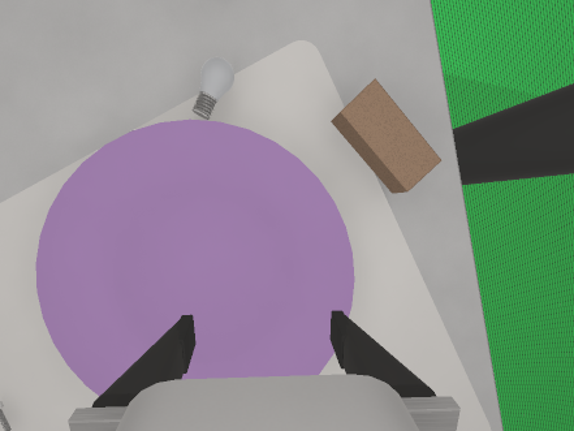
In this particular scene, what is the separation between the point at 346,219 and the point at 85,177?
170 mm

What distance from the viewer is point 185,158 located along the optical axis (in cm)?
22.9

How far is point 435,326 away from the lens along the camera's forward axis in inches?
10.32

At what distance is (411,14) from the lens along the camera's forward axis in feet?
0.843

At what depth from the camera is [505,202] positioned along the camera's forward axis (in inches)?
48.51

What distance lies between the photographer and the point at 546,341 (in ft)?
4.134

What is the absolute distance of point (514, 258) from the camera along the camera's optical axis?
1240 mm

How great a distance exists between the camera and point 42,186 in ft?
0.753

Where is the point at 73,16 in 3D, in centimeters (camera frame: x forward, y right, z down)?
(23.2, -13.2, -11.9)

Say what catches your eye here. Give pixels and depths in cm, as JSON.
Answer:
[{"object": "plate", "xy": [195, 254], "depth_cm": 23.7}, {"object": "bolt", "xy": [0, 416], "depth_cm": 22.1}, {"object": "box", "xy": [385, 138], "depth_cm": 22.9}, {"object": "bulb", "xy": [212, 85], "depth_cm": 22.4}]

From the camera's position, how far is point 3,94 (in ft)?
0.746

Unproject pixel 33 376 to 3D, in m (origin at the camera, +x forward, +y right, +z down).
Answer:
(0.229, -0.179, 0.115)
